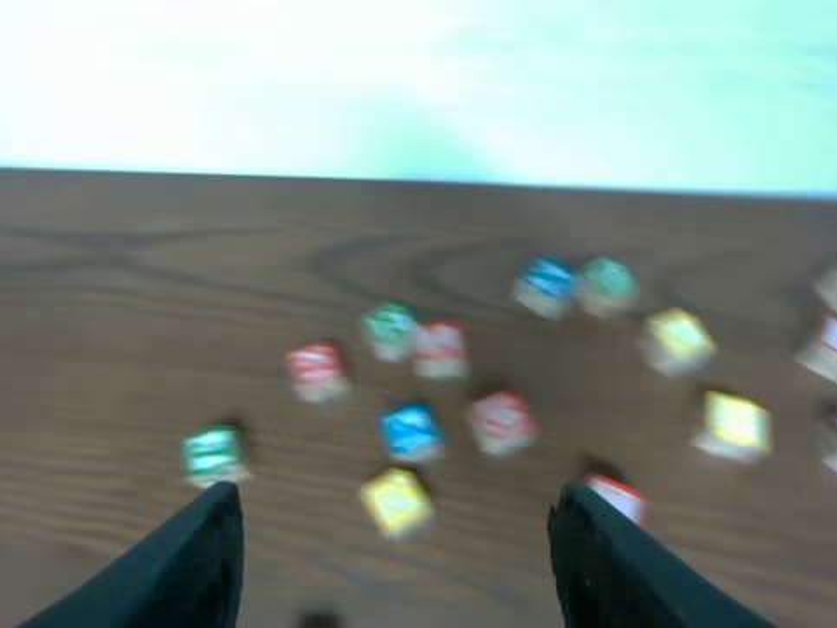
Query: Spin the picture half a turn in its own plane. Which side of the umbrella cube at (546, 285) is the pineapple-picture cube at (731, 436) on then, right or left?
(A) left
(B) right
Result: A
Query: Put a dot at the midpoint of the pineapple-picture cube at (731, 436) and the umbrella cube at (546, 285): is the pineapple-picture cube at (731, 436) to the dot's left or right?
(A) right
(B) left
Result: A
